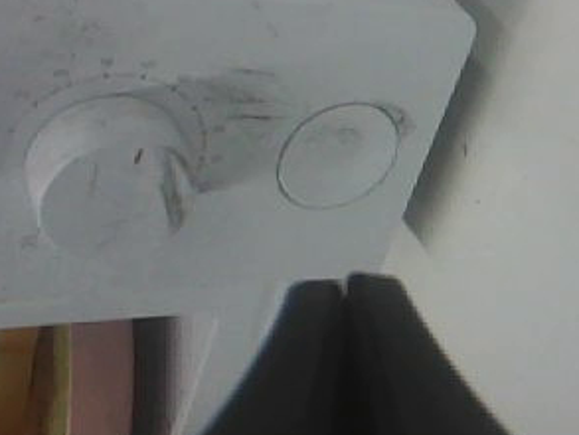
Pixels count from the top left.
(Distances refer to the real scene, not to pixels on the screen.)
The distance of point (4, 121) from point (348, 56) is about 3 inches.
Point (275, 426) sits 3 inches from the camera.
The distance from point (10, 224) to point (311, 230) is 3 inches.
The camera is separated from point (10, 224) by 10 inches.
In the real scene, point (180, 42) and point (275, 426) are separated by 6 inches, point to point.
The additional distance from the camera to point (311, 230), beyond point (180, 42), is 2 inches.
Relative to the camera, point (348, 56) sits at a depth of 10 inches.
